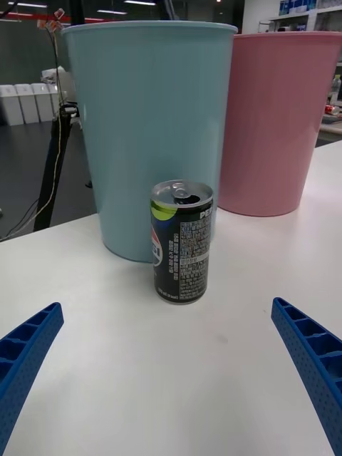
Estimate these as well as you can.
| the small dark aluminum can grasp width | 2 inches |
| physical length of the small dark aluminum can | 4 inches |
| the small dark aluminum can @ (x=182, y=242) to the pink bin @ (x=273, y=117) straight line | 8 inches |
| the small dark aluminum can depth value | 9 inches |
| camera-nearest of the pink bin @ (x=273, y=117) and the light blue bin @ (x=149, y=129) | The light blue bin |
